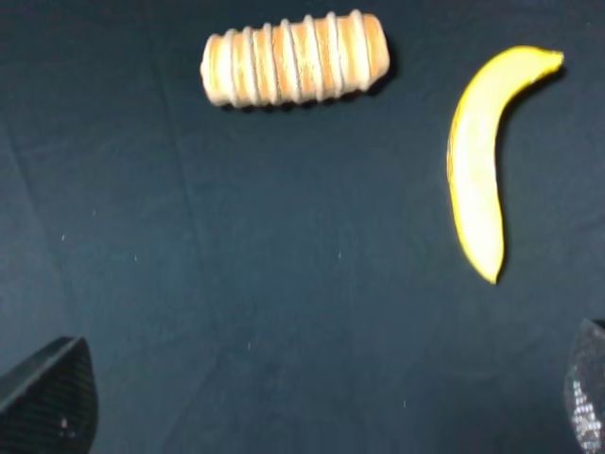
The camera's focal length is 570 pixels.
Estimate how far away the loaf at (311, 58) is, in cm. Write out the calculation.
True size ≈ 14.3 cm
Edges: (202, 76), (386, 46)
Size in the image = √((386 - 202)² + (76 - 46)²) = 186 px
Depth = focal length × true size / size in the image = 570 × 14.3 / 186 = 43.8 cm
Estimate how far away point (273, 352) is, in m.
0.445
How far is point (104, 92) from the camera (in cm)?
48.9
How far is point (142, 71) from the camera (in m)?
0.491
